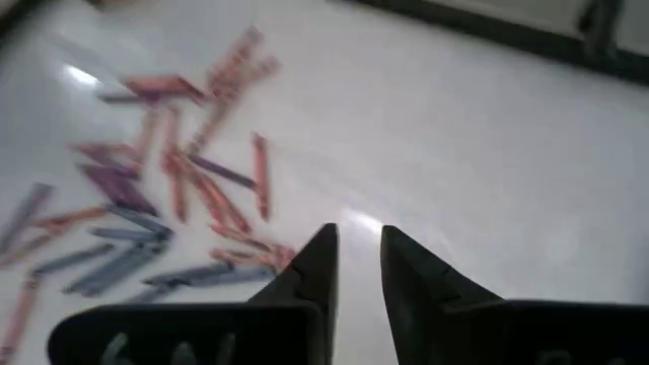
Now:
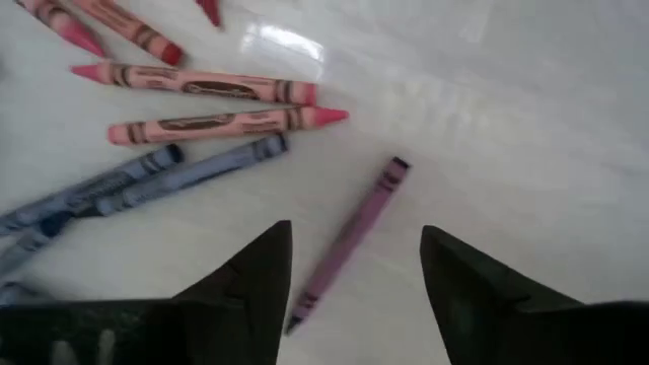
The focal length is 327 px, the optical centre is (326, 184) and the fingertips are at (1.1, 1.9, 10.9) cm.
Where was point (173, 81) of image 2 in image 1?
[243, 237]
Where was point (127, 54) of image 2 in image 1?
[230, 224]
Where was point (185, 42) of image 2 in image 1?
[251, 223]
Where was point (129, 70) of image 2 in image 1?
[229, 231]
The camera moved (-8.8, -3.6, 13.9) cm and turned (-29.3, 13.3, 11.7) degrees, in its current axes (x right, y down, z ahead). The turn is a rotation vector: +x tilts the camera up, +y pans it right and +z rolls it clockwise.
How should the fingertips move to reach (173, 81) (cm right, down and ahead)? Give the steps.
In image 1: (243, 237)
Lens distortion: small
Without the rotation = (243, 237) rotated by (29.3, -13.3, -11.7) degrees = (145, 89)
Parallax in x = 145 - 173 = -28 px
Pixels from centre = 145 - 326 = -181 px
Depth = (focal length · move right - pixels from centre · move ahead) / parallax = (327 · (-8.8) - (-181) · 13.9) / (-28) = (-2877.6 - (-2515.9)) / (-28) = -361.7 / (-28) = 12.9 cm
Right of the camera = (x - centre x) · depth / focal length = (173 - 326) · 12.9 / 327 = -6.0 cm
Down from the camera = (y - centre y) · depth / focal length = (81 - 184) · 12.9 / 327 = -4.1 cm
From the fingertips = (right, down, depth) - fingertips = (-6.0, -4.1, 12.9) - (1.1, 1.9, 10.9) = (-7.1, -6.0, 2.0) cm
Would the fingertips close on that exact spot? no
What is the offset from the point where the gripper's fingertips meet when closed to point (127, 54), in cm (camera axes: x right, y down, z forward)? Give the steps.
In image 1: (230, 224)
Lens distortion: small, but the point shifts too little to triangulate reliably
Estimated depth ≈ 12.5 cm
Right of the camera = (x - centre x) · depth / focal length = (127 - 326) · 12.5 / 327 = -7.6 cm
Down from the camera = (y - centre y) · depth / focal length = (54 - 184) · 12.5 / 327 = -5.0 cm
From the fingertips = (right, down, depth) - fingertips = (-7.6, -5.0, 12.5) - (1.1, 1.9, 10.9) = (-8.7, -6.9, 1.6) cm
Would the fingertips close on that exact spot? no
